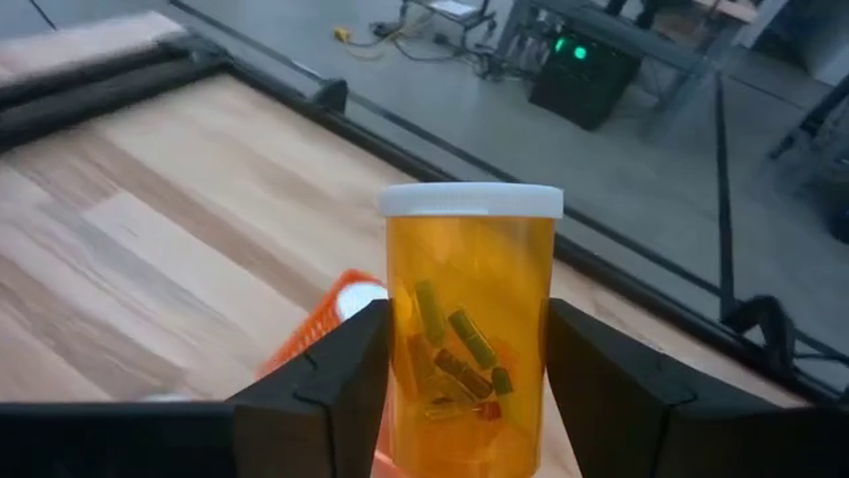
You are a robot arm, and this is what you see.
How far do you have to raise or lower the gripper, in its own frame, to point straight at the white cap at 506,199? In the tool frame, the up-or-down offset from the tool line to the white cap at 506,199 is 0.033 m up.
Estimate the left/right move needed to align the gripper with the white cap at 506,199. Lining my fingers up with the white cap at 506,199 takes a sideways move of 0.006 m to the right.
